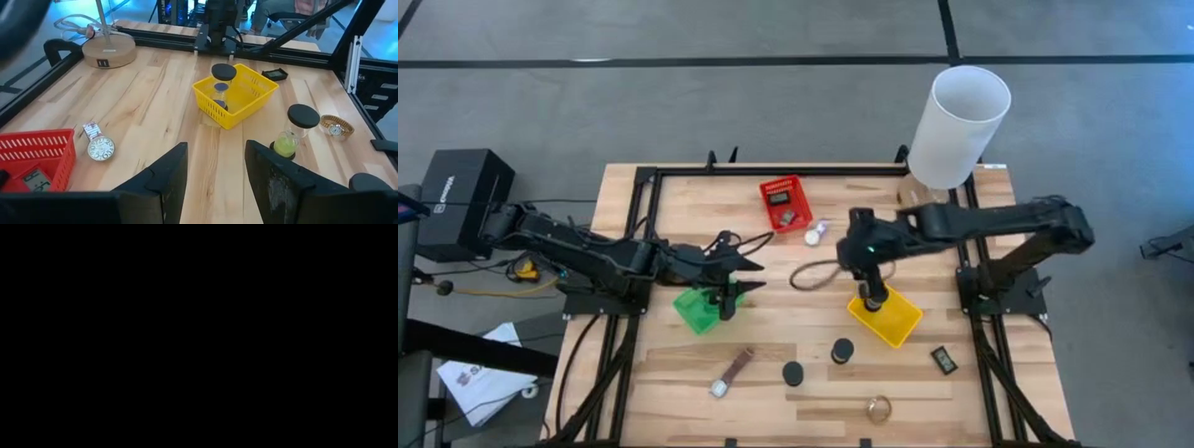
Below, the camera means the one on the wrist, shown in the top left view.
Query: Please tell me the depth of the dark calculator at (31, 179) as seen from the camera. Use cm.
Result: 28.8 cm.
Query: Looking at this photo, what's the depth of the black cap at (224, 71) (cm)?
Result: 36.6 cm.
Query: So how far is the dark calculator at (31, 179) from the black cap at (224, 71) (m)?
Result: 0.344 m.
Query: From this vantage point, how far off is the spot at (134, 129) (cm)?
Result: 38.8 cm.
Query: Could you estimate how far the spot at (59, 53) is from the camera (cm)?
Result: 55.3 cm.
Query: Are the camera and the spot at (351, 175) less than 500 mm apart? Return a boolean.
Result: True
